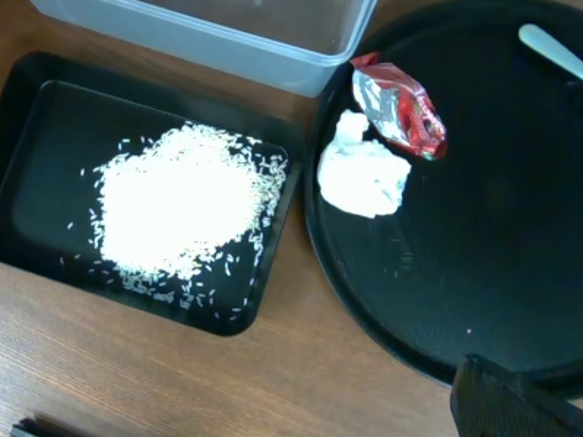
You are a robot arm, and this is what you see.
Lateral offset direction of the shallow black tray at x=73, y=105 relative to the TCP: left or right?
left
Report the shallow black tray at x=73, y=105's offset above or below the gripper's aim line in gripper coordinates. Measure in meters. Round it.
down by 0.03 m
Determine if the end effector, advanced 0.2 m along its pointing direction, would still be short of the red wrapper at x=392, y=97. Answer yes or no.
yes
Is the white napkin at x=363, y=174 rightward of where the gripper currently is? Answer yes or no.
yes
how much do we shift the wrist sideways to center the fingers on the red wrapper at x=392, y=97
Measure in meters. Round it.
right by 0.14 m
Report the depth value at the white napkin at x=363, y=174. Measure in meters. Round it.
~0.40 m
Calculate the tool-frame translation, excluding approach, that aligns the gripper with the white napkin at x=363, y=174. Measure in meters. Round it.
right by 0.12 m; down by 0.08 m
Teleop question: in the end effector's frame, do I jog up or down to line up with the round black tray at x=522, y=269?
down
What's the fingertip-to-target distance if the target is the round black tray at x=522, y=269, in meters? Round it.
~0.41 m
